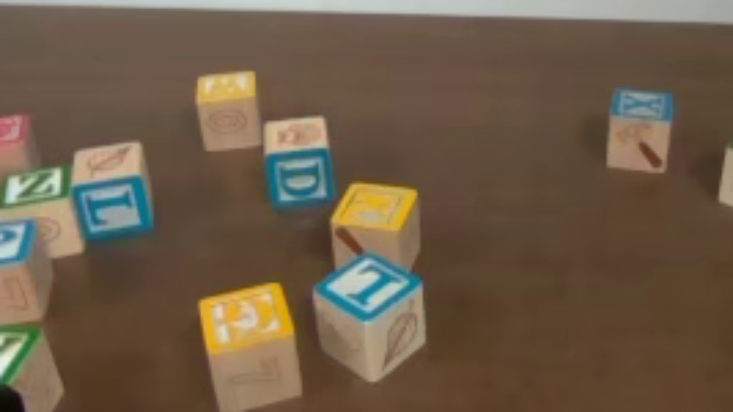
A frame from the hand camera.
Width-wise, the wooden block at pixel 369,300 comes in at 5 centimeters.
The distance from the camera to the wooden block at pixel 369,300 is 33 centimeters.
